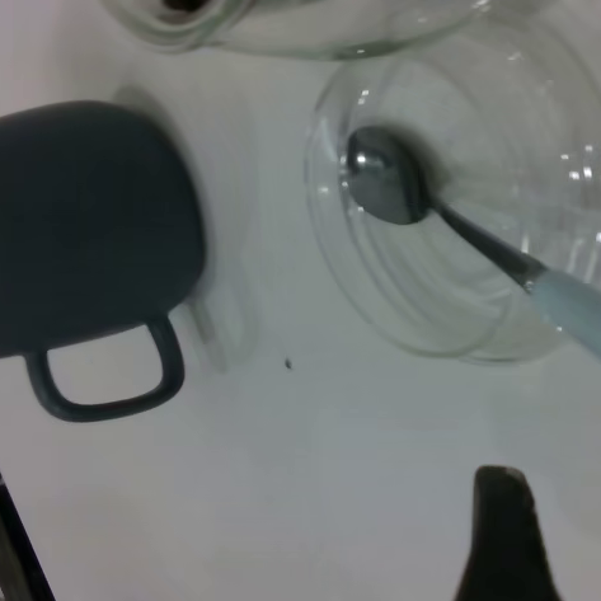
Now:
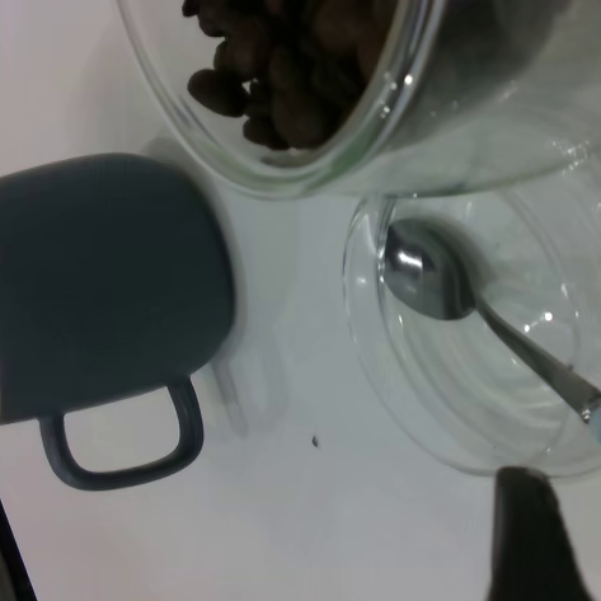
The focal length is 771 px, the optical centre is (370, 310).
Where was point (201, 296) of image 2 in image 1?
[174, 231]
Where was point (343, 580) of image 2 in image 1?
[326, 496]
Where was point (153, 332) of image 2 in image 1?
[129, 265]
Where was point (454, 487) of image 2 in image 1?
[423, 387]
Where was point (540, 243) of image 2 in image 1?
[490, 137]
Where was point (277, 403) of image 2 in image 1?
[254, 332]
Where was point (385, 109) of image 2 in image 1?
out of view
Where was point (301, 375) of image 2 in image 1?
[275, 301]
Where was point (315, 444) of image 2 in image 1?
[289, 366]
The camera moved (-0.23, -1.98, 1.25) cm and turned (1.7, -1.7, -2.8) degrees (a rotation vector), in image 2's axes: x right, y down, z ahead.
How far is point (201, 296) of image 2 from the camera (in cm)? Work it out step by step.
Same point in image 1: (174, 231)
Lens distortion: small
Corrected for the turn = (174, 231) rotated by (-1.7, 1.7, 2.8) degrees = (202, 246)
Disparity in y = 246 - 296 = -50 px
Pixels from centre = 246 - 310 = -64 px
Depth = (focal length * move down - pixels from centre * move ahead) / disparity = (771 * (-1.98) - (-64) * 1.25) / (-50) = (-1526.58 - (-80)) / (-50) = -1446.58 / (-50) = 28.9 cm
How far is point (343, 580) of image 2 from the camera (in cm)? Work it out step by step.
Same point in image 1: (326, 496)
Lens distortion: small
Corrected for the turn = (326, 496) rotated by (-1.7, 1.7, 2.8) degrees = (339, 518)
Disparity in y = 518 - 580 = -62 px
Pixels from centre = 518 - 310 = 208 px
Depth = (focal length * move down - pixels from centre * move ahead) / disparity = (771 * (-1.98) - 208 * 1.25) / (-62) = (-1526.58 - 260) / (-62) = -1786.58 / (-62) = 28.8 cm
